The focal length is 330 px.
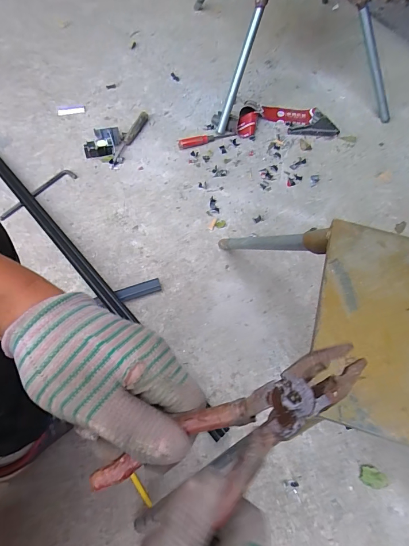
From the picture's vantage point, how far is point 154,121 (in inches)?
41.01

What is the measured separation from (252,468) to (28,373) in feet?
0.454

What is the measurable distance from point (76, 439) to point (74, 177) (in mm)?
654

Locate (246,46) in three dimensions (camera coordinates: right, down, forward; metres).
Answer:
(0.117, -0.626, 0.920)

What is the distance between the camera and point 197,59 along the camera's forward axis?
1.213 meters

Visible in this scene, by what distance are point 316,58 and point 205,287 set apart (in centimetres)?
101.0

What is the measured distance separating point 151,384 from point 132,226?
2.266ft

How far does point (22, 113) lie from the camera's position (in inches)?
40.68

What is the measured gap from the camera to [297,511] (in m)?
0.579

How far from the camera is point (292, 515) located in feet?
1.890

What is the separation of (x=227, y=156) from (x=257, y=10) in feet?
1.226

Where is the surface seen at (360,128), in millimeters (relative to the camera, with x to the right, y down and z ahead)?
(484, -448, 1033)

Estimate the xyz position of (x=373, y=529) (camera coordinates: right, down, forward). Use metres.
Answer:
(0.290, 0.441, 0.572)

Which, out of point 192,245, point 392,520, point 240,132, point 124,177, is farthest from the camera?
point 240,132

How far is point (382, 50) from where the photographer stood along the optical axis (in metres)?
1.289

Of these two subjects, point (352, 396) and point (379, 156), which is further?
point (379, 156)

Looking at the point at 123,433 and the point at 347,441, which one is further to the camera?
the point at 347,441

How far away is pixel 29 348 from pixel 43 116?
1.063m

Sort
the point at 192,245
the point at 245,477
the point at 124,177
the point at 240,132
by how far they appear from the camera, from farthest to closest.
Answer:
the point at 240,132 → the point at 124,177 → the point at 192,245 → the point at 245,477

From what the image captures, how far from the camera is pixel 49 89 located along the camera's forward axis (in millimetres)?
1092

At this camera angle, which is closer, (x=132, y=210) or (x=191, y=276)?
(x=191, y=276)

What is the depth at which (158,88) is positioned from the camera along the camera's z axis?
1.112 metres

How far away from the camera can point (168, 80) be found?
1130 millimetres
